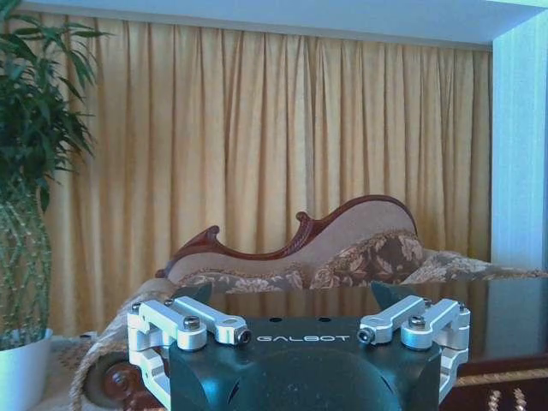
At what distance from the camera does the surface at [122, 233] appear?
2.48 m
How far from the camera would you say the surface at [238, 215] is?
2.65 m
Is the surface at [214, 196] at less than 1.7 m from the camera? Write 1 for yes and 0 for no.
0
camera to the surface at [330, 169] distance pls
2.77 m
